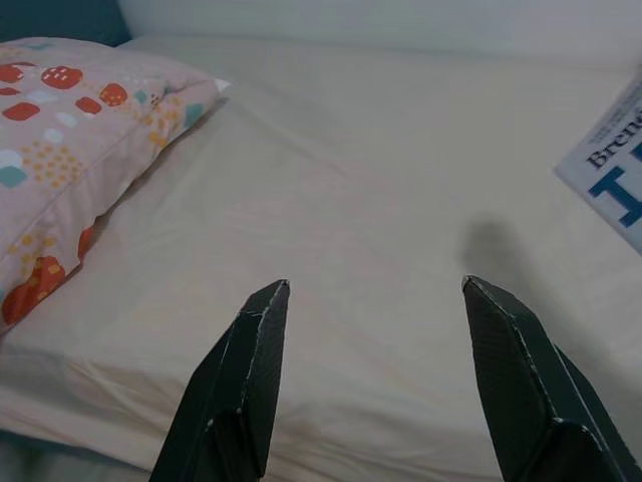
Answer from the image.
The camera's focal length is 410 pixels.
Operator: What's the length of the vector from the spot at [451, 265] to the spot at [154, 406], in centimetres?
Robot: 32.6 centimetres
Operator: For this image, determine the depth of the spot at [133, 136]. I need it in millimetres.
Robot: 510 millimetres
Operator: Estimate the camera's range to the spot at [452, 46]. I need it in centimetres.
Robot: 88.3 centimetres
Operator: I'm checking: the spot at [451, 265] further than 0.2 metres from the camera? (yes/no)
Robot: yes
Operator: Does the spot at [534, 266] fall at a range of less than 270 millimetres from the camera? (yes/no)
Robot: no
